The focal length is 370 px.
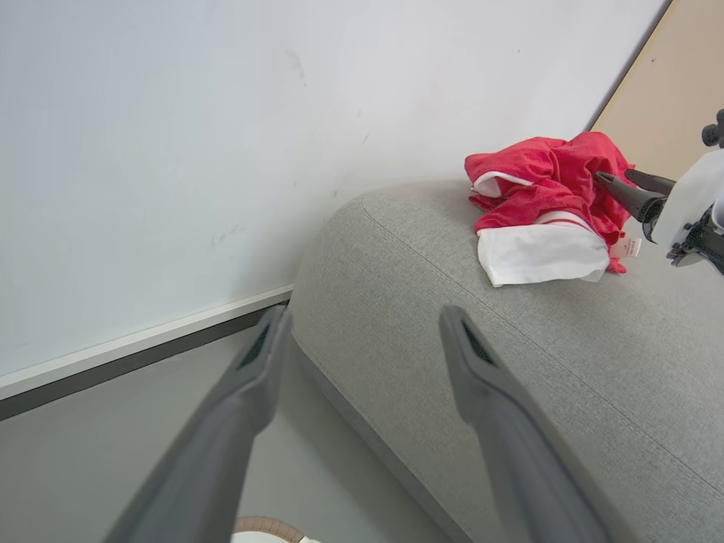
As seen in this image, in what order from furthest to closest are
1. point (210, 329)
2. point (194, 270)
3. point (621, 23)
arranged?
point (621, 23), point (210, 329), point (194, 270)

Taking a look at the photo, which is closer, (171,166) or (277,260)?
(171,166)

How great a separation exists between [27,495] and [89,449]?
0.071 m

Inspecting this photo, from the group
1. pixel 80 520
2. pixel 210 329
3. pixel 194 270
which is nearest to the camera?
pixel 80 520

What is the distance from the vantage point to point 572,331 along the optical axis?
13.79 inches

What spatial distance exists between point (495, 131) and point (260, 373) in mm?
968

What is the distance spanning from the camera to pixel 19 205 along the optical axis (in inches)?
12.61

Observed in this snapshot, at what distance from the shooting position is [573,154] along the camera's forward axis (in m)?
0.404

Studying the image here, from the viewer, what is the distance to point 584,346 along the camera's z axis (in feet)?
1.117

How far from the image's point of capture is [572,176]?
408 millimetres

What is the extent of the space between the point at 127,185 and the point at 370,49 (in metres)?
0.351

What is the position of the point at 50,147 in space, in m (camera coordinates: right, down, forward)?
(-0.273, -0.109, 0.313)

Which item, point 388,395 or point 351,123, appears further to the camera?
point 351,123

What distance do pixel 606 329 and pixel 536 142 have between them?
0.218 meters

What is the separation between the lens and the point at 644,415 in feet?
1.004

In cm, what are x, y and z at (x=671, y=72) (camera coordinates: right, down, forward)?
(102.9, -66.5, 121.1)

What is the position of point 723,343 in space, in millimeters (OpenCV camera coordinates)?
(408, 81, 400)

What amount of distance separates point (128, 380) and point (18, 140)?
0.347 meters

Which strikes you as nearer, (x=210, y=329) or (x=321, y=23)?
(x=321, y=23)

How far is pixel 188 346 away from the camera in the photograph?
58.1 centimetres

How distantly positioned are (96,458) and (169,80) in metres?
0.438

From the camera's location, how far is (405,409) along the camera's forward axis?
41.5cm

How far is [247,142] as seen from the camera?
45.3 cm
